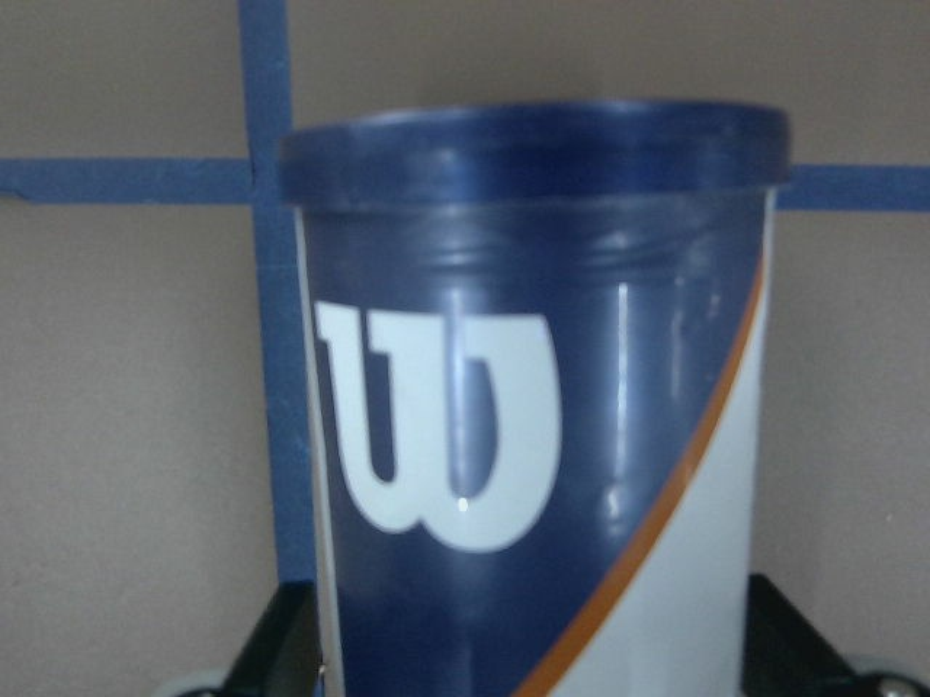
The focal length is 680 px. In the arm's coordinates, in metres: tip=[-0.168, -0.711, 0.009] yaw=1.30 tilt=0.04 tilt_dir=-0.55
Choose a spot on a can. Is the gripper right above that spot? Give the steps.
Can: at (538, 363)
Going straight down, the gripper lands at: (515, 573)
Offset right in the image ≈ 0.000 m
Offset up in the image ≈ 0.067 m
Image right, in the arm's axes = (cos(yaw), sin(yaw)) = (cos(1.30), sin(1.30)) = (0.267, 0.964)
Image up, in the arm's axes = (-sin(yaw), cos(yaw)) = (-0.964, 0.267)
Move = offset right × image right + offset up × image up = 0.000 × (0.267, 0.964) + 0.067 × (-0.964, 0.267) = (-0.065, 0.018) m
New position = tip + move = (-0.168, -0.711) + (-0.065, 0.018) = (-0.233, -0.693) m
Distance to move = √((-0.065)² + 0.018²) = 0.067 m
Lined up (within 0.02 m)? 0.067 ≥ 0.02, so no
